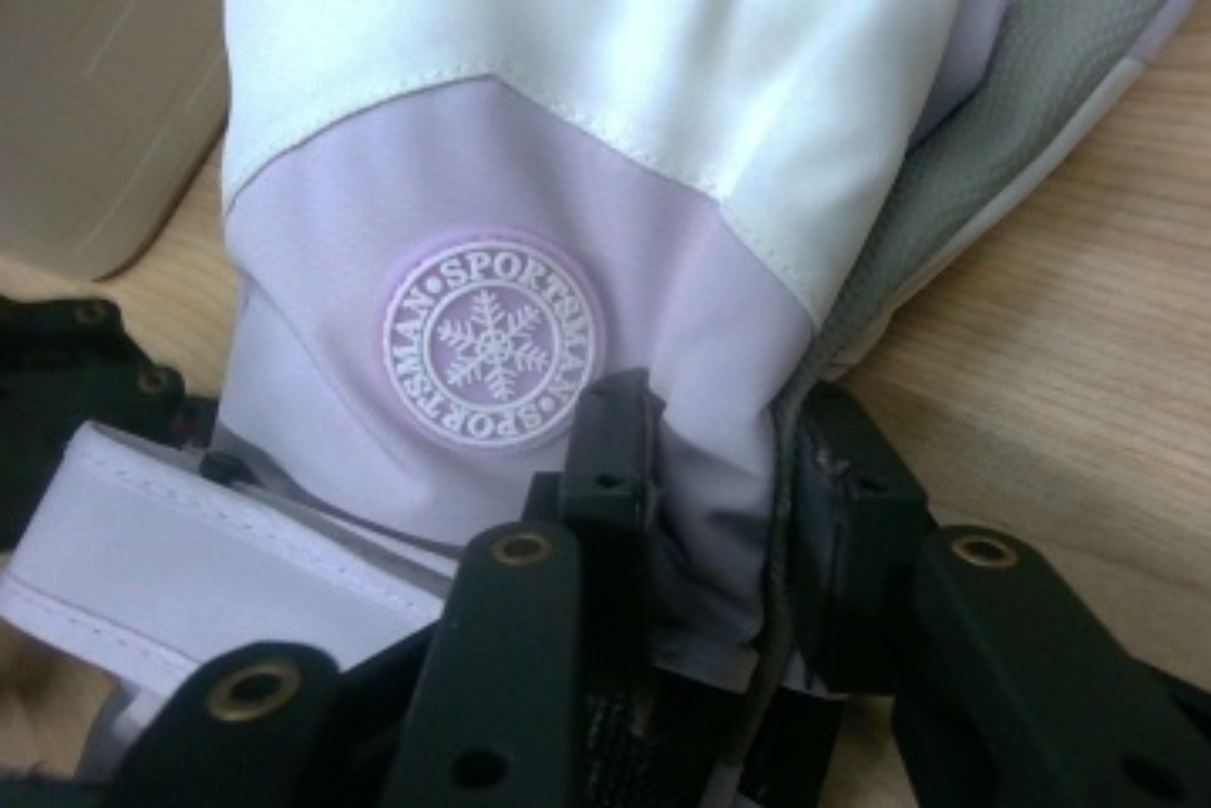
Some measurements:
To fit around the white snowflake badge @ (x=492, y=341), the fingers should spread 0.024 meters.
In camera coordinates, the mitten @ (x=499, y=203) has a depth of 0.084 meters.
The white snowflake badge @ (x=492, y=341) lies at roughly 0.087 meters from the camera.
